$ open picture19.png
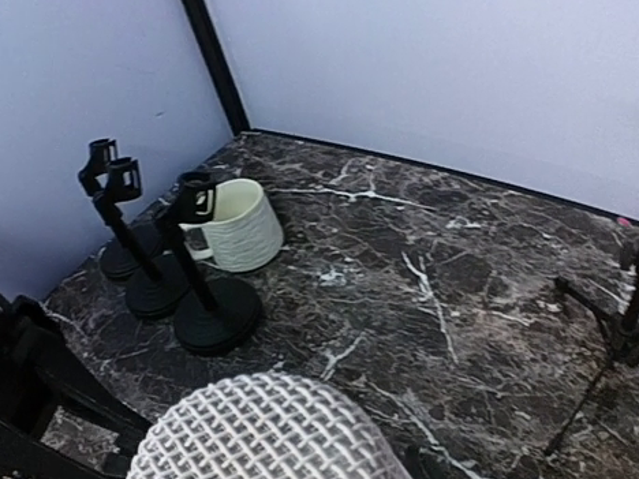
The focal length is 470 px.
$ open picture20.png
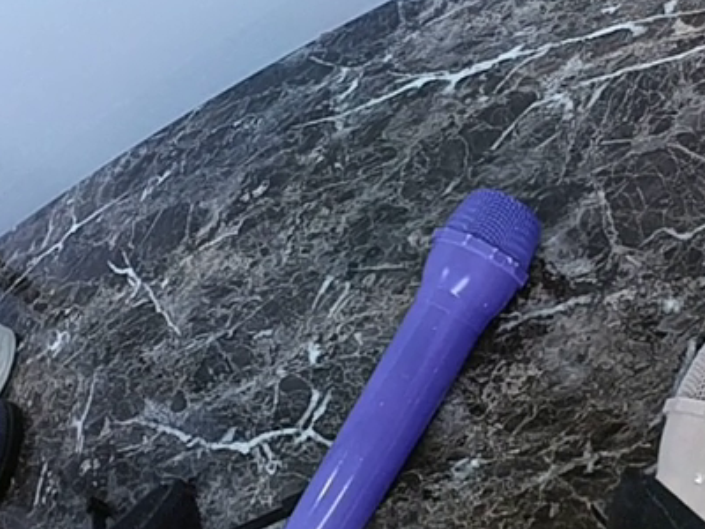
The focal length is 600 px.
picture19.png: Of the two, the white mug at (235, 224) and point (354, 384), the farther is the white mug at (235, 224).
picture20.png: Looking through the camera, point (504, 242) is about 0.264 m away.
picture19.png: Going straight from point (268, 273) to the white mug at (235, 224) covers 0.081 m.
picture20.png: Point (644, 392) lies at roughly 0.231 m from the camera.
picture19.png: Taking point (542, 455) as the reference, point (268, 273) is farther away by 0.246 m.
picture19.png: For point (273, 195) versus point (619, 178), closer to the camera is point (619, 178).
